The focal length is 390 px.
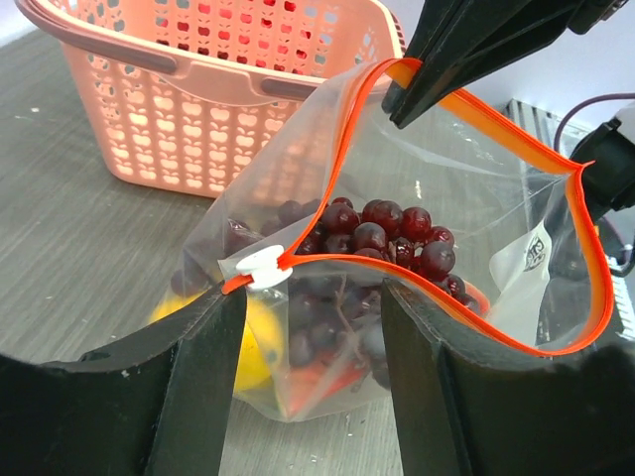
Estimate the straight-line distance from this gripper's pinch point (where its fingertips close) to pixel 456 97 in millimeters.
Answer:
116

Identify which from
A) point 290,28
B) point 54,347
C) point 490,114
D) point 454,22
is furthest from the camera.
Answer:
point 290,28

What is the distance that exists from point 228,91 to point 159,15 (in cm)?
21.2

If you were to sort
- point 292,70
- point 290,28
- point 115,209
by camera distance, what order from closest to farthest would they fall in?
1. point 115,209
2. point 290,28
3. point 292,70

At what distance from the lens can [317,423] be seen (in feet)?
0.984

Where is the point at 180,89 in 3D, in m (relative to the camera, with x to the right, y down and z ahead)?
(-0.099, -0.109, 0.279)

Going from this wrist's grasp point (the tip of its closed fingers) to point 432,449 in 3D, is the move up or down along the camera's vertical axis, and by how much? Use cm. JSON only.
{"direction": "down", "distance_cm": 2.9}

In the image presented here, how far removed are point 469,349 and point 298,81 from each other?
244 millimetres

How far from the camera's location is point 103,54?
0.849 ft

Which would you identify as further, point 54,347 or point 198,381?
point 54,347

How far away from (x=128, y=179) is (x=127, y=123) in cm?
7.8

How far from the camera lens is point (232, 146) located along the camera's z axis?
1.107ft

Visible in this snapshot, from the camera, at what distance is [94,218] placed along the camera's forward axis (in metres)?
0.364

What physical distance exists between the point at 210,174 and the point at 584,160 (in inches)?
16.26

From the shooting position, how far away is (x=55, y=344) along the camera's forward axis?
291 mm

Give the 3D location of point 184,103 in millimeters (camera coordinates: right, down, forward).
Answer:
(-104, -106, 300)

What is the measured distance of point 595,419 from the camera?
40mm

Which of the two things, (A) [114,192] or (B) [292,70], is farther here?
(B) [292,70]

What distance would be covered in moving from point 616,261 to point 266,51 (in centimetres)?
51.9

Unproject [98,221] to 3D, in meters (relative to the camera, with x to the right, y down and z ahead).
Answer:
(-0.206, -0.017, 0.363)

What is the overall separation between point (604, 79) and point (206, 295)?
81.5 cm

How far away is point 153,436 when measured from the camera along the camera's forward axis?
0.219ft

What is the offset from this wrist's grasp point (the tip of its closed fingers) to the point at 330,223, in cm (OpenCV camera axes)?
(1.0, -2.7, 8.8)

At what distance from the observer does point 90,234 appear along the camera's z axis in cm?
35.3

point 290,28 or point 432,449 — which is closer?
point 432,449

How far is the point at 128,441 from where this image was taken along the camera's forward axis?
62 millimetres

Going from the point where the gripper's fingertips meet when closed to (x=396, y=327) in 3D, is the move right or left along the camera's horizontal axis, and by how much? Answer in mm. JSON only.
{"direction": "right", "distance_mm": 27}
